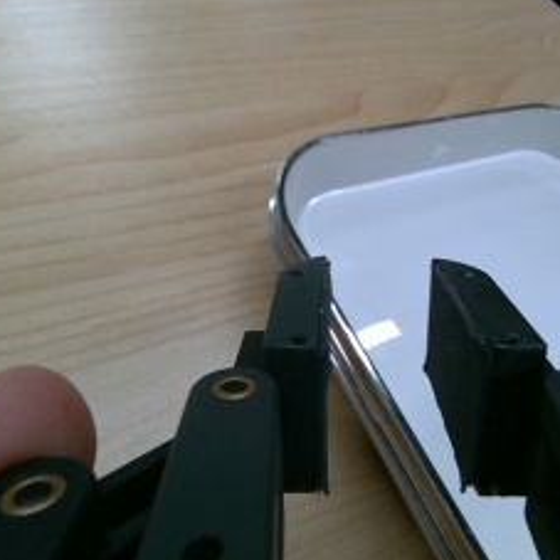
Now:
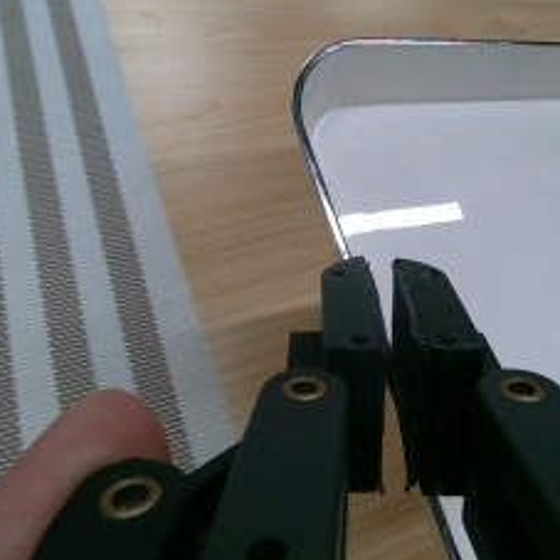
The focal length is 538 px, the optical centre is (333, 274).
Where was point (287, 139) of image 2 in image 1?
out of view
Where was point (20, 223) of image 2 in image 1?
out of view
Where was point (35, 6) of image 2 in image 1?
out of view
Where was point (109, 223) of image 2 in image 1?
out of view
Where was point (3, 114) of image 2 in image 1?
out of view
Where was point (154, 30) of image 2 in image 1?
out of view
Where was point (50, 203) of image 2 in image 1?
out of view
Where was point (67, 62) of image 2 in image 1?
out of view
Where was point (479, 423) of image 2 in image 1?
on the gripper
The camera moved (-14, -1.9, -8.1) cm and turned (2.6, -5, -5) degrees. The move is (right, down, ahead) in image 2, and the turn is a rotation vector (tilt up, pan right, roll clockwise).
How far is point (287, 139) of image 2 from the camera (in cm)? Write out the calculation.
In image 1: out of view, so can't triangulate
Depth ≈ 26.2 cm
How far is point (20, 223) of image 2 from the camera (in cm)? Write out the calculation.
In image 1: out of view, so can't triangulate
Depth ≈ 19.6 cm
